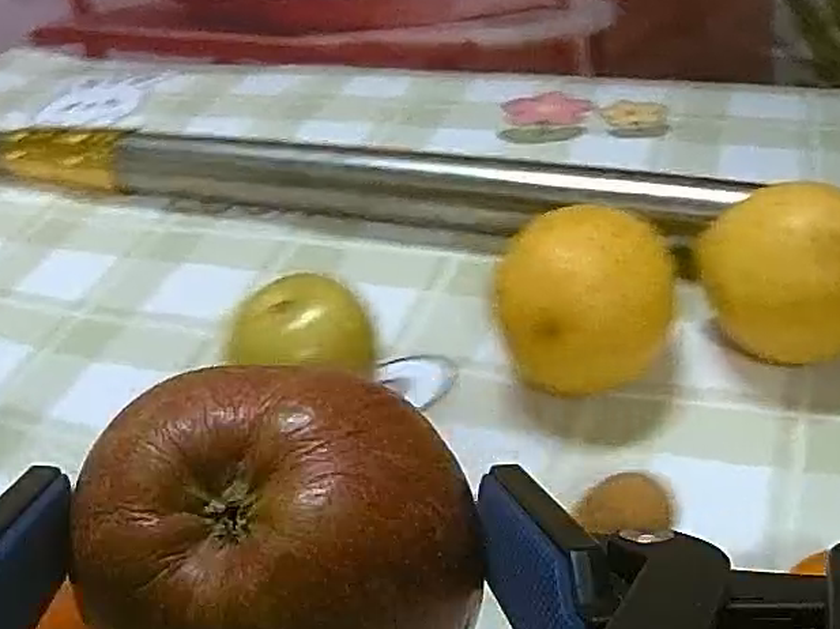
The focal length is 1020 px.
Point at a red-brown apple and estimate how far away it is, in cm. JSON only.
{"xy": [277, 550], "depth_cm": 11.4}
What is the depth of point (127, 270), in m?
0.417
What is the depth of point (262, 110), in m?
0.527
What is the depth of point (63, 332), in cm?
38.7
